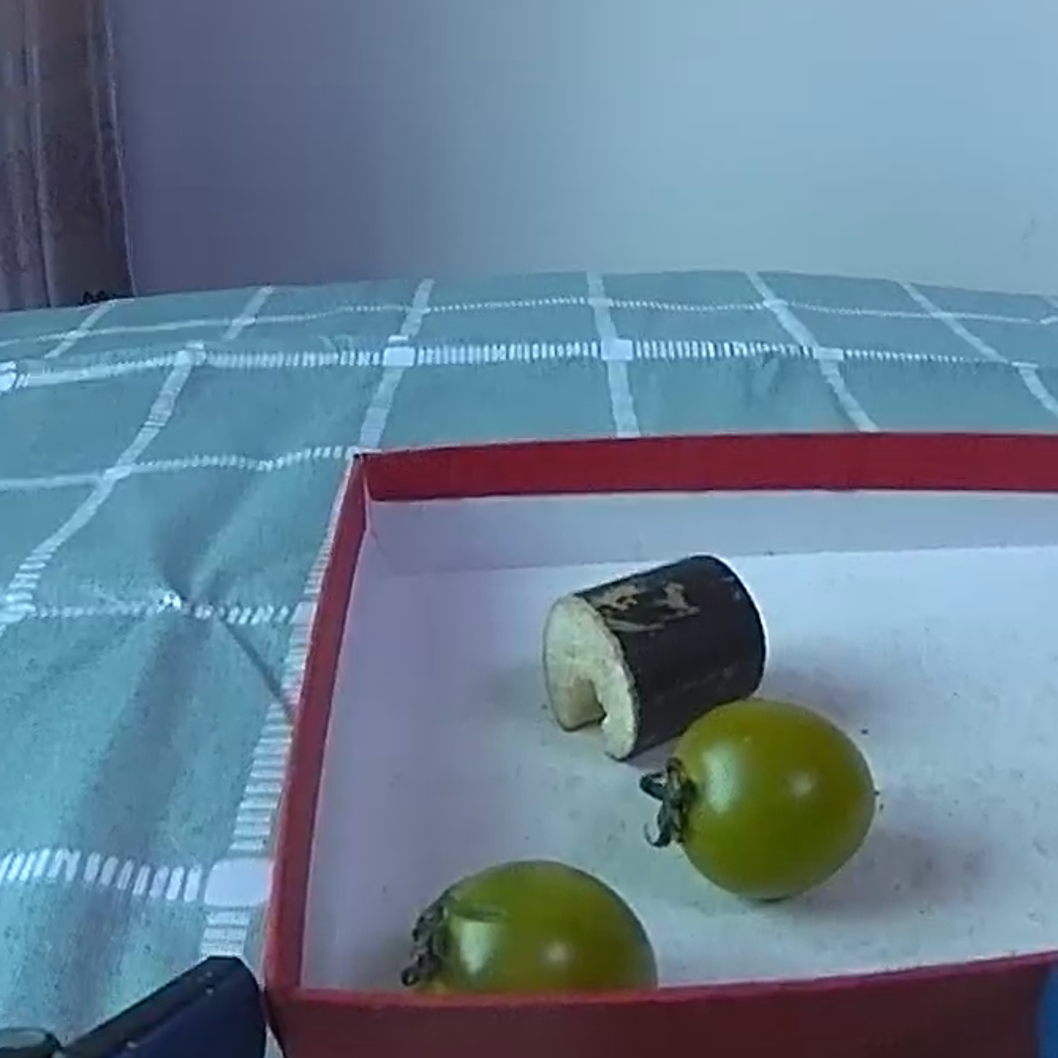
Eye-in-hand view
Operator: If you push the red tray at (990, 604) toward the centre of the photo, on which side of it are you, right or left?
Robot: right
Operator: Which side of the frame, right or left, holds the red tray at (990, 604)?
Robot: right
